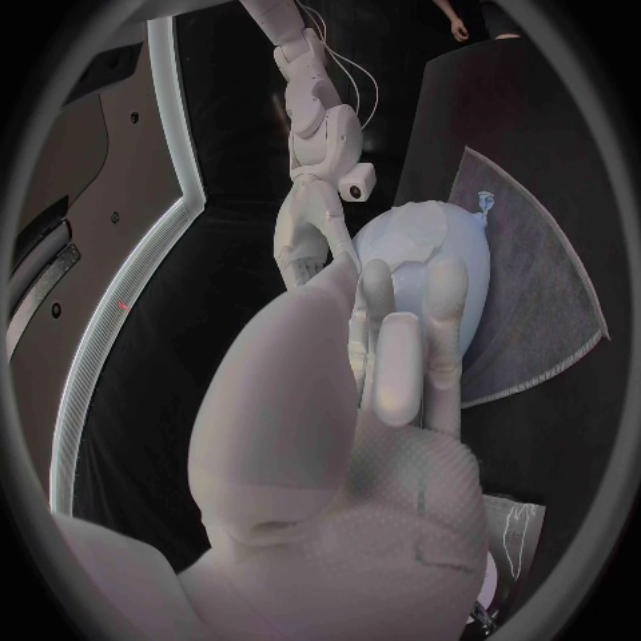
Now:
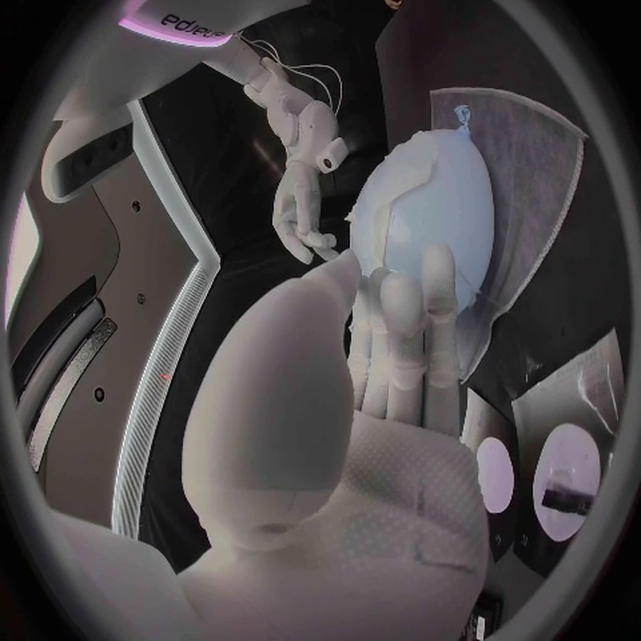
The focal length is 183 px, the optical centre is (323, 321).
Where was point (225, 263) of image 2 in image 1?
[209, 207]
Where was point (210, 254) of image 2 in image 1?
[196, 192]
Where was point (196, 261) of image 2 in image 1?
[181, 194]
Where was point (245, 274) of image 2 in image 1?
[226, 226]
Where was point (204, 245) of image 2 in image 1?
[193, 180]
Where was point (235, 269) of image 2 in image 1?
[218, 217]
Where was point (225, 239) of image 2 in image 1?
[215, 182]
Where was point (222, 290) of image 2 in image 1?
[199, 234]
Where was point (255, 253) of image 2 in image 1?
[242, 208]
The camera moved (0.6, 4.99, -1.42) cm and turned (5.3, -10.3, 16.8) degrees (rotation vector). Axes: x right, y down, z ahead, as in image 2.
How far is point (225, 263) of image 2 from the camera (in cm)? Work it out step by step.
Match in image 1: (209, 207)
Lens distortion: too large to triangulate
Depth ≈ 167.3 cm
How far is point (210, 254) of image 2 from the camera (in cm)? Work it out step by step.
Match in image 1: (196, 192)
Lens distortion: too large to triangulate
Depth ≈ 153.2 cm
